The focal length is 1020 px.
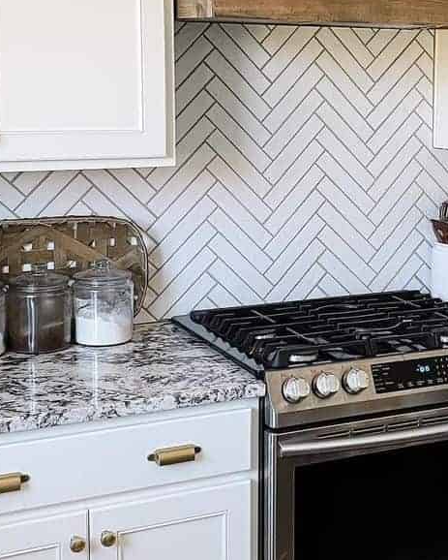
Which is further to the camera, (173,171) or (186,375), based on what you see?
(173,171)

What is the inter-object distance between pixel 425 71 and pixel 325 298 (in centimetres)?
77

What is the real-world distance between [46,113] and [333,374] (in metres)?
0.88

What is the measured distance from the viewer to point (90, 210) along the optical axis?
278 centimetres

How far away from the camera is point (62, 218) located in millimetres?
2743

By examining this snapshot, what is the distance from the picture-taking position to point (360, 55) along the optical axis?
2.98 meters

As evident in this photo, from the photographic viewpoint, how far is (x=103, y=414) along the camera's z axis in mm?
2218

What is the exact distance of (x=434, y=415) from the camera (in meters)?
2.47

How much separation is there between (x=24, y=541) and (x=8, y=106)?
930 millimetres

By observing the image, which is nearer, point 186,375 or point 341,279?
point 186,375

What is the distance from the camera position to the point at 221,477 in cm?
236

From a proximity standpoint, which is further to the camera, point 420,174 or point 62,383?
point 420,174

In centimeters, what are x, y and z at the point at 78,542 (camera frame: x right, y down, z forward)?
(-30, 54, 225)

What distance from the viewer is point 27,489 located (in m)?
2.20

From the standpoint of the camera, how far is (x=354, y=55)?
2.97 metres

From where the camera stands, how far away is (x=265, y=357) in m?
2.37

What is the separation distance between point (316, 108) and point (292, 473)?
1113mm

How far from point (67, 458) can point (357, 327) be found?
844 mm

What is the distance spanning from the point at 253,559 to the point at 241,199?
1.00 meters

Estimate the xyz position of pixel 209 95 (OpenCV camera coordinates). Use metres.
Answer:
(-0.04, -0.51, 2.82)

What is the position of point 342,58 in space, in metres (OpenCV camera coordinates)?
(0.35, -0.65, 2.96)
